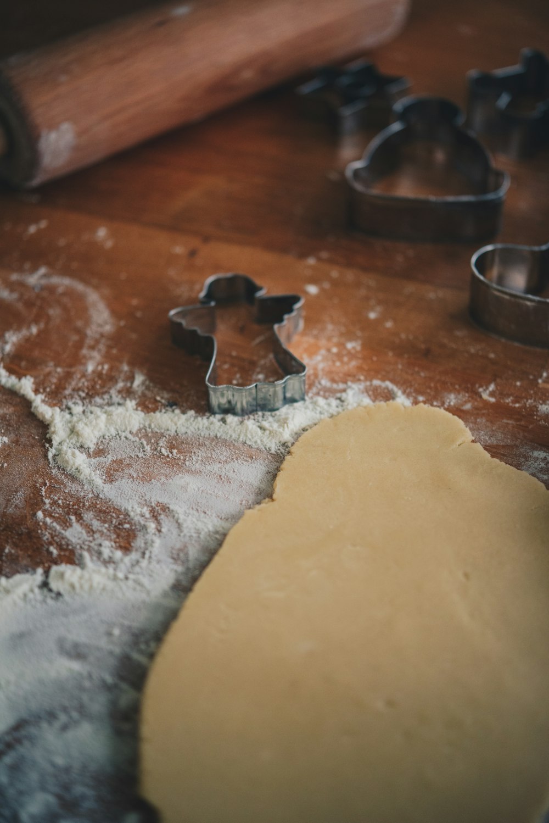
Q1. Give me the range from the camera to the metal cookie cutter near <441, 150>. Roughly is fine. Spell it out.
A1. forty-nine centimetres

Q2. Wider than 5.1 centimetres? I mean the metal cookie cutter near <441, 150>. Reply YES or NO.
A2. YES

